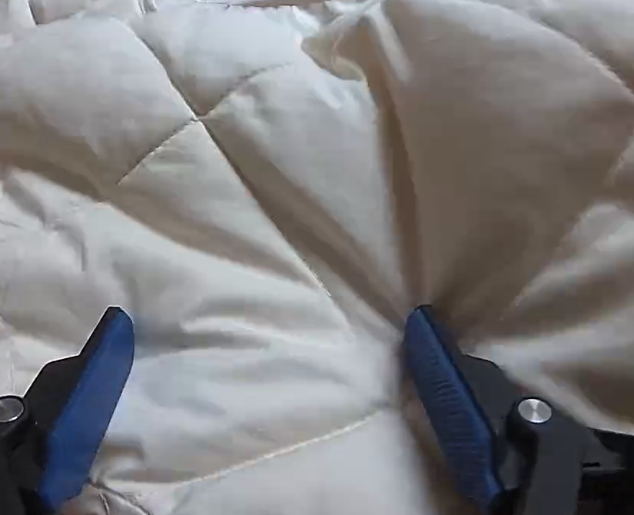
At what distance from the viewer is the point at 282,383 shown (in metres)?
0.097

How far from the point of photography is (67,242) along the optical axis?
11.7 centimetres

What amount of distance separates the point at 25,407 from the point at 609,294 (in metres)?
0.110

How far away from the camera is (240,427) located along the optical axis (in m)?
0.093

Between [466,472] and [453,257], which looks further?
[453,257]

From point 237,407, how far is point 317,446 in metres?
0.018

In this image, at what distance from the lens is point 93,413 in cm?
7.9

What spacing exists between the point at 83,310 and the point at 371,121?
0.086 m

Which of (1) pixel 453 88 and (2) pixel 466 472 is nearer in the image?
(2) pixel 466 472

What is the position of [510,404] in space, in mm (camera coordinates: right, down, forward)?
(33, 25, 73)

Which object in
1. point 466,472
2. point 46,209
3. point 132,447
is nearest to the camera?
point 466,472

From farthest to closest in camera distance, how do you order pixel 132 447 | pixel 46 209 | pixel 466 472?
pixel 46 209 → pixel 132 447 → pixel 466 472

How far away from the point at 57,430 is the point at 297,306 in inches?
2.27

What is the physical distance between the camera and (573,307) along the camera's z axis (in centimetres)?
8.8

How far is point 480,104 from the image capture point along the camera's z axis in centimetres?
9.8

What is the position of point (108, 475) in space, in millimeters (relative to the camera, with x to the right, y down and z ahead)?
(-44, 50, 90)

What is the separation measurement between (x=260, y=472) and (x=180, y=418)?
0.79 inches

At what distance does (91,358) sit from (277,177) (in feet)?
0.192

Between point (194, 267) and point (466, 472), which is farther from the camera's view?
point (194, 267)

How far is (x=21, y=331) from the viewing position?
110 millimetres

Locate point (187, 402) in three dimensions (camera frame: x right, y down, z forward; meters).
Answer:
(-0.027, 0.032, 0.096)

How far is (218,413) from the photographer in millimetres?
93

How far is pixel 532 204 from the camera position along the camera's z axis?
0.095 meters
